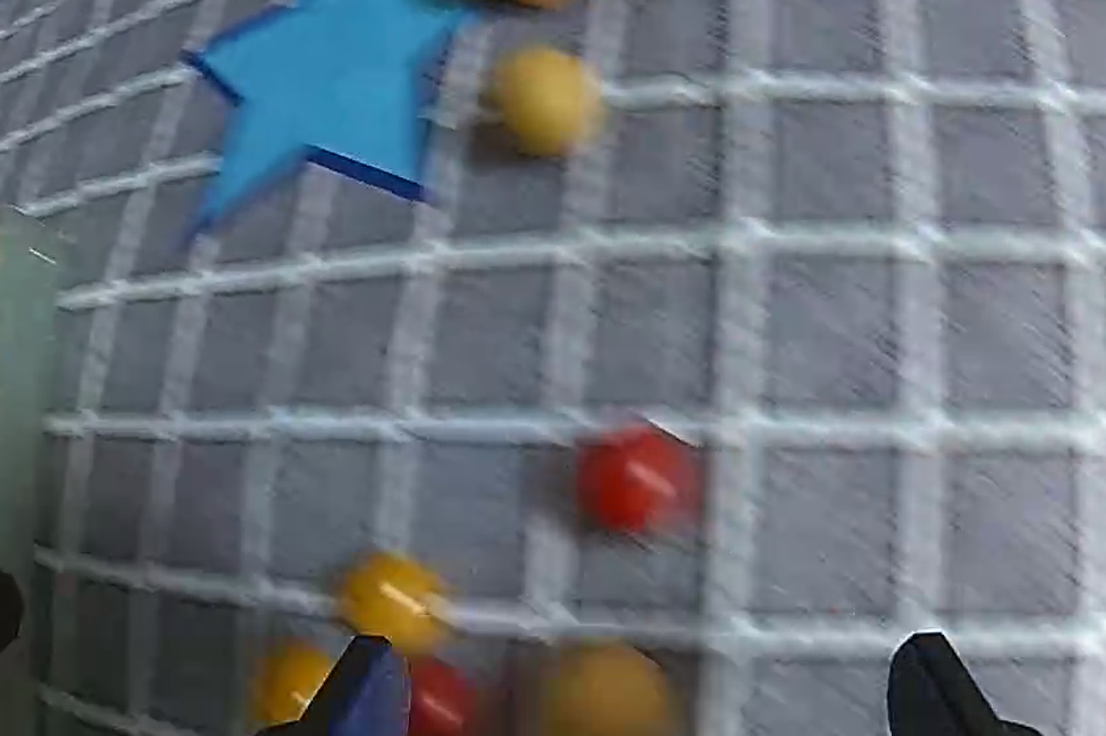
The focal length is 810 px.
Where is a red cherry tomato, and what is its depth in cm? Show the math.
Pixel: (639, 471)
Opposite edges: (620, 430), (653, 530)
Size in pixels = sqrt((653 - 620)^2 + (530 - 430)^2) = 105 px
Real size: about 2.0 cm
Depth = focal length * real size / size in pixels = 810 * 2.0 / 105 = 15.4 cm
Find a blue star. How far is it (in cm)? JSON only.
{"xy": [325, 72], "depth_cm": 21.7}
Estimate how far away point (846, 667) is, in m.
0.16
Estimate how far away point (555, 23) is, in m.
0.20
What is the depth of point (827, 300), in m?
0.17
